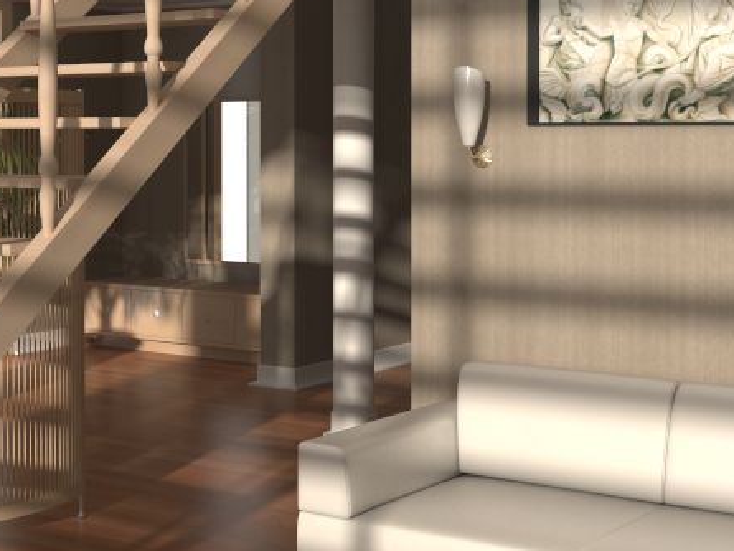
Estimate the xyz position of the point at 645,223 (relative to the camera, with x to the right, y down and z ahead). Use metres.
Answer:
(0.92, -0.17, 4.86)

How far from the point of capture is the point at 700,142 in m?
4.73

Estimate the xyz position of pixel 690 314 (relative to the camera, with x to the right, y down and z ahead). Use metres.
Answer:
(1.05, 0.12, 4.80)

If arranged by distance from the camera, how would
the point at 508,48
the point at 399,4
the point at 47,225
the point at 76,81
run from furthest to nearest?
the point at 76,81, the point at 399,4, the point at 508,48, the point at 47,225

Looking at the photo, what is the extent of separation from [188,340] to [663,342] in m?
5.24

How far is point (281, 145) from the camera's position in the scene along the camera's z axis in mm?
8475

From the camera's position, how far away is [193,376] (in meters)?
8.96

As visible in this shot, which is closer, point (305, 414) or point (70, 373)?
point (70, 373)

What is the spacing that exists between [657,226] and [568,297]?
0.41 metres

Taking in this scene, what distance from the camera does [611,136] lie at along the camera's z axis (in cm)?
490

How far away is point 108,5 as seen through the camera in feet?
33.9

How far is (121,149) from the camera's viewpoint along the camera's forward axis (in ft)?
13.4

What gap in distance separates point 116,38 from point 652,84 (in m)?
6.41

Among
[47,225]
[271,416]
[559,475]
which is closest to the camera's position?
[47,225]

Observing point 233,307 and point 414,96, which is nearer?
point 414,96

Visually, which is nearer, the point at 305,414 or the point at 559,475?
the point at 559,475

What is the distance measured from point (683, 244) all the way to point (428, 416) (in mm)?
1001

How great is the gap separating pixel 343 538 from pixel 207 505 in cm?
173

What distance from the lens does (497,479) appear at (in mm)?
4673

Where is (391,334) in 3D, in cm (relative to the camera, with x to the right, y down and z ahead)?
(16, 37, 941)

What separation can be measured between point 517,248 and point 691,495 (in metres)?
1.17

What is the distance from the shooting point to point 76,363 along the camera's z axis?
556cm

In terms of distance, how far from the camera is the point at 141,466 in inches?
259
